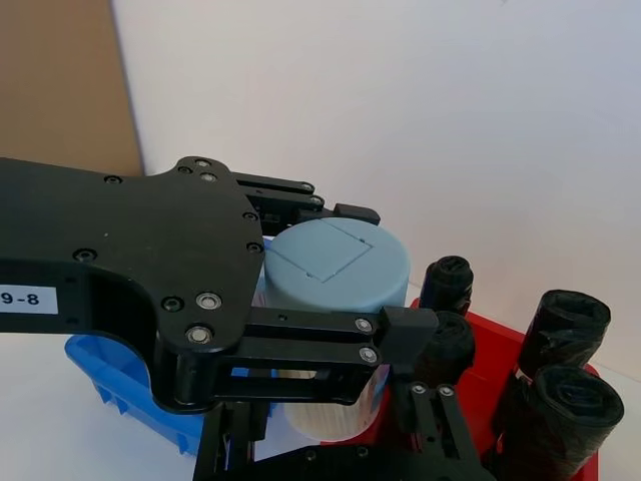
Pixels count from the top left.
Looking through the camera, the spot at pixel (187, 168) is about 151 millimetres away.
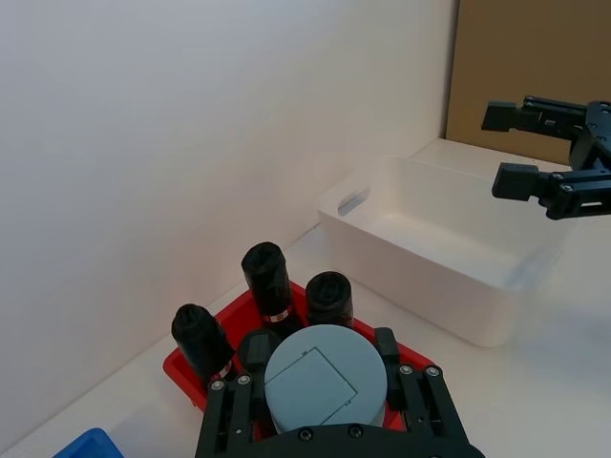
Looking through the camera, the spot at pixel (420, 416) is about 142 millimetres away.
